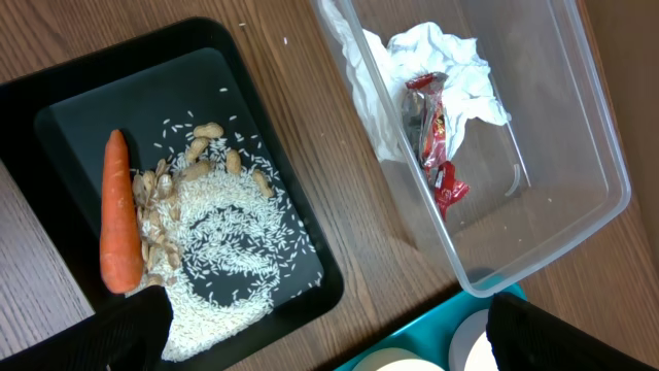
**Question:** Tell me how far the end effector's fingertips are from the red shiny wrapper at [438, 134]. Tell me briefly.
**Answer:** 0.249 m away.

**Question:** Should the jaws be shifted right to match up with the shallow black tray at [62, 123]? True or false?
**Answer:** false

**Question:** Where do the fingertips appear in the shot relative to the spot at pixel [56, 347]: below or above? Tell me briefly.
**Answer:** In the shot, the fingertips are above the spot at pixel [56, 347].

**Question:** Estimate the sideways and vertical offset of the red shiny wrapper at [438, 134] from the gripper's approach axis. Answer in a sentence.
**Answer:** It's 0.099 m to the right and 0.020 m down in the gripper's frame.

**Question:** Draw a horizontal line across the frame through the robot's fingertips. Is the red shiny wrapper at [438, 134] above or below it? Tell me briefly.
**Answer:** In the frame, the red shiny wrapper at [438, 134] is above the robot's fingertips.

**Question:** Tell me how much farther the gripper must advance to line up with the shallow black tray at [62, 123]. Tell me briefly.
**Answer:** Close to 0.202 m.

